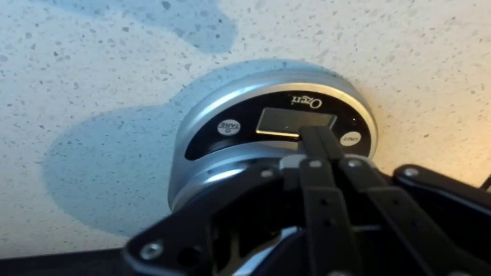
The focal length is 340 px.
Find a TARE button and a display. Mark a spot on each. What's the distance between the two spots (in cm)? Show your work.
TARE button: pixel (228, 127), depth ~ 22.5 cm
Display: pixel (291, 120), depth ~ 23.0 cm
Difference across the image ~ 4.2 cm
Depth difference = 23.0 - 22.5 = 0.5 cm
Total distance = sqrt(difference across the image**2 + depth difference**2) = sqrt(4.2**2 + 0.5**2) = 4.2 cm
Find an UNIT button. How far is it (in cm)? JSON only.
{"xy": [350, 139], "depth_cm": 24.9}
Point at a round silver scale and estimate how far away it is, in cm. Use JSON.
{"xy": [284, 79], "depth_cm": 21.2}
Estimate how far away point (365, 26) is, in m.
0.208
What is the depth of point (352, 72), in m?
0.233
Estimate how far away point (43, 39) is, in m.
0.191
